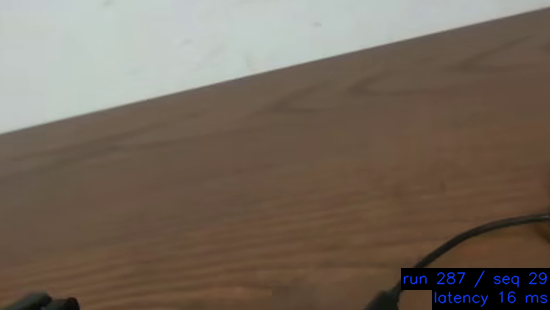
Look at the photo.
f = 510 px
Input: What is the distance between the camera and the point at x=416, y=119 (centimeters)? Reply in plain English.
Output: The distance between the camera and the point at x=416, y=119 comes out to 44.5 cm.
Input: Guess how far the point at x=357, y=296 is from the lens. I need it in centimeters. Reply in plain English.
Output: Judging by eye, the point at x=357, y=296 is 30.4 cm from the camera.
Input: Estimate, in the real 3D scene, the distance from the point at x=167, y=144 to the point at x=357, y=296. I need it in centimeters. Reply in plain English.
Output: The straight-line distance between the point at x=167, y=144 and the point at x=357, y=296 is 28.4 cm.
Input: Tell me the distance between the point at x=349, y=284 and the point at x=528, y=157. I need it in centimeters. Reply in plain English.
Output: The point at x=349, y=284 and the point at x=528, y=157 sit about 17.1 cm from each other.
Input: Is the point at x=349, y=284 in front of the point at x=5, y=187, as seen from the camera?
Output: yep
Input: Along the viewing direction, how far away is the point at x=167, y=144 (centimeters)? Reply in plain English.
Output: The distance between the lens and the point at x=167, y=144 is 52.0 cm.
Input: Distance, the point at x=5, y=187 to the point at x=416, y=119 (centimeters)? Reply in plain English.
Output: A straight line from the point at x=5, y=187 to the point at x=416, y=119 would be 41.5 cm long.
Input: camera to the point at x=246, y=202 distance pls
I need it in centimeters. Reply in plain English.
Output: The depth of the point at x=246, y=202 is 40.8 cm.
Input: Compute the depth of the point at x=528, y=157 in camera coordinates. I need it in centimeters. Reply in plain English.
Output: The point at x=528, y=157 has a depth from the camera of 36.7 cm.
